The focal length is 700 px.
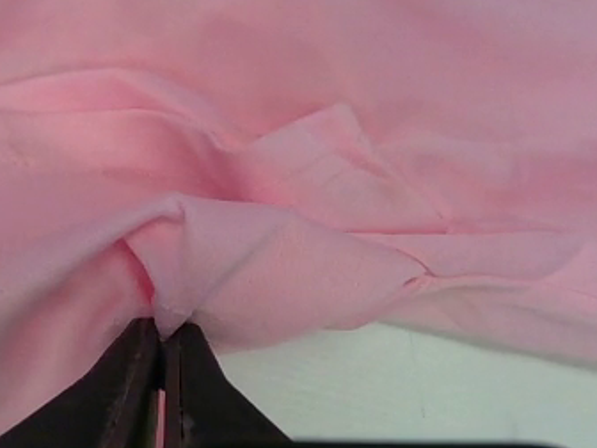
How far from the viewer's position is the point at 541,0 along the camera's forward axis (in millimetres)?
253

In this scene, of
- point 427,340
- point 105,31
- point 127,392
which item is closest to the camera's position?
point 127,392

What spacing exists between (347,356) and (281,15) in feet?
0.367

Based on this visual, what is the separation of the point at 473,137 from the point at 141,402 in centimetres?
17.7

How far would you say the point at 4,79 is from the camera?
0.662 ft

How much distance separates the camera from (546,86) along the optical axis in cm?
25.3

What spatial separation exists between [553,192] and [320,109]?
0.285ft

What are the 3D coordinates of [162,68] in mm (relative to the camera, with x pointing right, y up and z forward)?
(-43, 49, 218)

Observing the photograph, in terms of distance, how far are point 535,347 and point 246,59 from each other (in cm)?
13.8

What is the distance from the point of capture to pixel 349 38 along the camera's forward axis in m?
0.234

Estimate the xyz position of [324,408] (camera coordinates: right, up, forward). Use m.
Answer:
(0.008, -0.060, 0.227)

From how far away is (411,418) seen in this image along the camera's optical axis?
0.240 metres

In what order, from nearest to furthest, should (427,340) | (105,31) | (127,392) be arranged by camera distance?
(127,392) → (105,31) → (427,340)

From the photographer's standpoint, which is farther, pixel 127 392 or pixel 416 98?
pixel 416 98

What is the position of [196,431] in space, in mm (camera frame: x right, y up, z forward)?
(-13, -26, 84)

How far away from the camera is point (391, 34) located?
0.238 metres

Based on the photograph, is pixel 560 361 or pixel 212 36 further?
pixel 560 361

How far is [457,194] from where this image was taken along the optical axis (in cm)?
24.2

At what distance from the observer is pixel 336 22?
0.232 metres

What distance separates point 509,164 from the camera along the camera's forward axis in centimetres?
24.8

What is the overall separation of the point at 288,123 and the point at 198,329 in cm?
10.8

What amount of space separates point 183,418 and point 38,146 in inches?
5.45

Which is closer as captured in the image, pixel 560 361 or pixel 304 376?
pixel 304 376
